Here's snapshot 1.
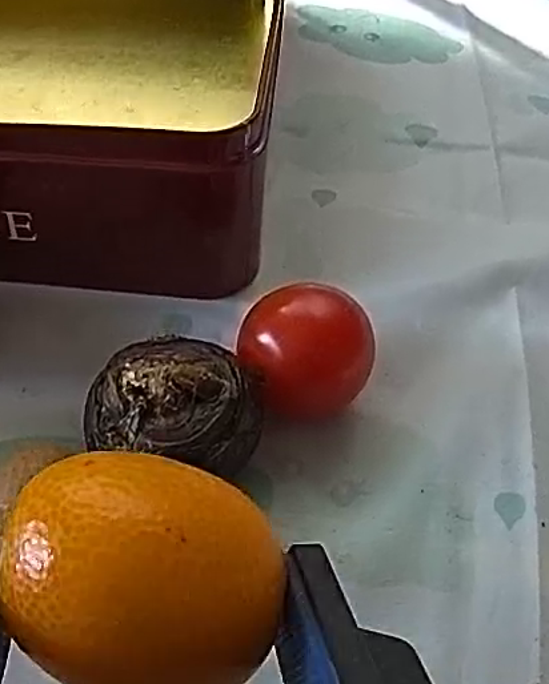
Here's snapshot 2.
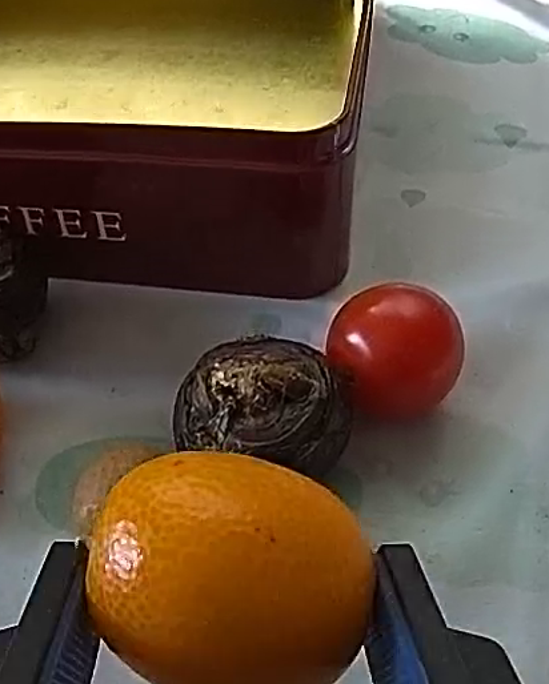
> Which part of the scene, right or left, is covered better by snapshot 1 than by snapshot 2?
Right
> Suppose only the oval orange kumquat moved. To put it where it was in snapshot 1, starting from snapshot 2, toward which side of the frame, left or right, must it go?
Left
